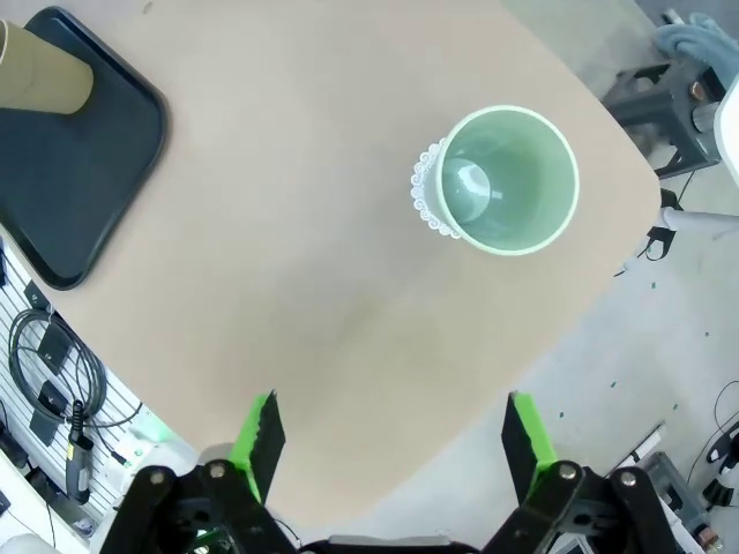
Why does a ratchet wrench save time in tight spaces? It can swing back without turning the fastener, so it need not be lifted off and refitted.
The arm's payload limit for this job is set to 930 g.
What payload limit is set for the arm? 930 g
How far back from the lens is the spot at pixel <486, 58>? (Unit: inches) 13.9 inches
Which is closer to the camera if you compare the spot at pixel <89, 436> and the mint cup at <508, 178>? the mint cup at <508, 178>
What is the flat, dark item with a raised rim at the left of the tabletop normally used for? It is used for carrying or holding items such as food and drinks.
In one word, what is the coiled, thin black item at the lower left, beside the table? Cable
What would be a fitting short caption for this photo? Gripper above a beige tabletop
